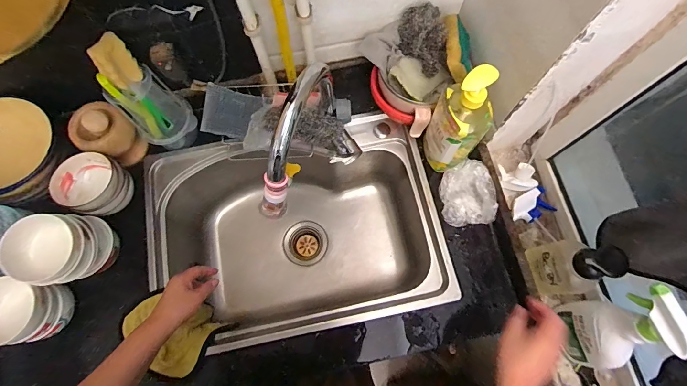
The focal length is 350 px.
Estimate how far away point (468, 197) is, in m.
0.65
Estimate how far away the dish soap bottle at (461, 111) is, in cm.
60.9
